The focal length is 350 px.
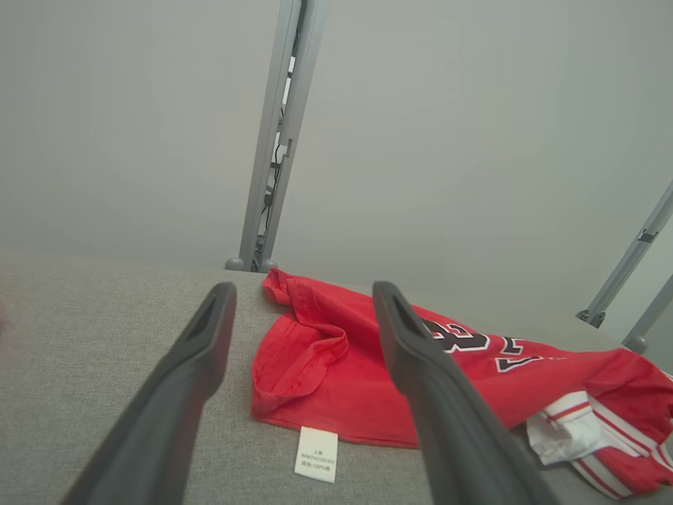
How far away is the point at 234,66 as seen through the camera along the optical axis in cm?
55.7

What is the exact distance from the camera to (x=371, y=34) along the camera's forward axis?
60.5 cm

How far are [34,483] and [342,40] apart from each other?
675mm

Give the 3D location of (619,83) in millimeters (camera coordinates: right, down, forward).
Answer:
(623, -372, 780)

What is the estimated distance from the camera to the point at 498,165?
0.792 meters

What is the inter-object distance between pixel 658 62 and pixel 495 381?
943mm

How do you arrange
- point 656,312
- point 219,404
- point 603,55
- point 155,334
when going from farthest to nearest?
point 656,312, point 603,55, point 155,334, point 219,404

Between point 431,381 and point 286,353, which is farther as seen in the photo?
point 286,353

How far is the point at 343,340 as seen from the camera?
1.010ft

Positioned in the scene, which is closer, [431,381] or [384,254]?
[431,381]

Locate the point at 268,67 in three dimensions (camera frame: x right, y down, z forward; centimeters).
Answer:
(-11.5, -31.4, 57.4)

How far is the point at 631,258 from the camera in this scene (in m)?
0.998

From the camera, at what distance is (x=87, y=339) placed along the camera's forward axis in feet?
0.824

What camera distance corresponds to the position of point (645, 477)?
0.817ft

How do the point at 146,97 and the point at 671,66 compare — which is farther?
the point at 671,66

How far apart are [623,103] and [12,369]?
1.128m

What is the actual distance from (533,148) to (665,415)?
63.8 centimetres

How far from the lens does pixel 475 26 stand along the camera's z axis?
64.7 cm

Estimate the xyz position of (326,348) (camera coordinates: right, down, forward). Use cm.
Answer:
(-0.9, 8.1, 29.7)

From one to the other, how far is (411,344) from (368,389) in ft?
0.689

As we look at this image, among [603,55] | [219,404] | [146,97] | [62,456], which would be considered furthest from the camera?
[603,55]

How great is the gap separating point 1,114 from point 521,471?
75.1cm

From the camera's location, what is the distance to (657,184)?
943 millimetres
